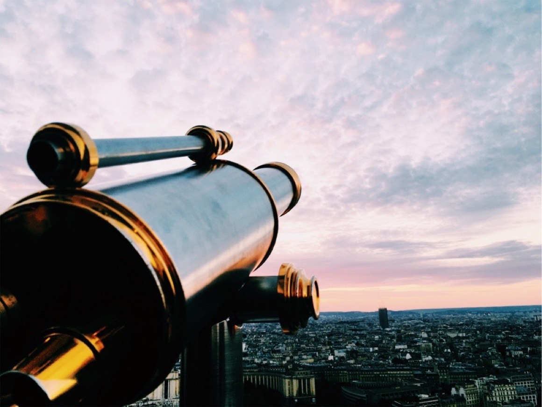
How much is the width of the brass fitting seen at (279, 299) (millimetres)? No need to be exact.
92 millimetres
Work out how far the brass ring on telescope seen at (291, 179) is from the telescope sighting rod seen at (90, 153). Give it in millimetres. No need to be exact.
580 millimetres
